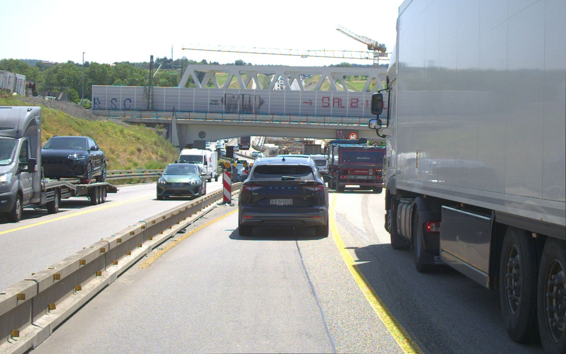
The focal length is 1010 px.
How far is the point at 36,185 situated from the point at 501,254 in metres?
18.3

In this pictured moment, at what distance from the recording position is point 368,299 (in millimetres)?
11237

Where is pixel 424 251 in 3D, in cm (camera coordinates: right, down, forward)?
(197, 106, 1390)

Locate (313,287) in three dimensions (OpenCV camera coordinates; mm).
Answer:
(389, 1359, 12121)

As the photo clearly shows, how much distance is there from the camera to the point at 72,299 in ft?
32.0

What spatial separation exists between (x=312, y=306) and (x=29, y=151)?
16096mm

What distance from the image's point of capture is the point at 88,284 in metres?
10.7

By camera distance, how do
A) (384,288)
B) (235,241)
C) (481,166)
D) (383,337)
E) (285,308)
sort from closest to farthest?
(383,337) → (481,166) → (285,308) → (384,288) → (235,241)

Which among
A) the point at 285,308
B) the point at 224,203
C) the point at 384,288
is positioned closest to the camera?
the point at 285,308

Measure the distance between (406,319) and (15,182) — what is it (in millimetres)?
16516

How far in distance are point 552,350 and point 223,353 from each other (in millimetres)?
2537

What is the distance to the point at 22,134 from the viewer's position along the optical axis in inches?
1008

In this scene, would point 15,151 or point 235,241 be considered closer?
point 235,241

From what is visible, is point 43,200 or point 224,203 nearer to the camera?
point 43,200

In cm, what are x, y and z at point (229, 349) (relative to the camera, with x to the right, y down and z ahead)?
(-42, 142, 821)

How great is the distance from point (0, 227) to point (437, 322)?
48.3 feet

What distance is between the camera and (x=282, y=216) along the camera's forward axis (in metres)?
19.0

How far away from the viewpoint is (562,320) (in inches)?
281

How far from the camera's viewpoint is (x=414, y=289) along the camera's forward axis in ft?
40.1

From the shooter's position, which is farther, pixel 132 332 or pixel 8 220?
pixel 8 220

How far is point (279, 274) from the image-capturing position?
44.8 ft

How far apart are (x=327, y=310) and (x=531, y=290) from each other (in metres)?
2.62

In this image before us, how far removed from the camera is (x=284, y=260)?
15.5 m
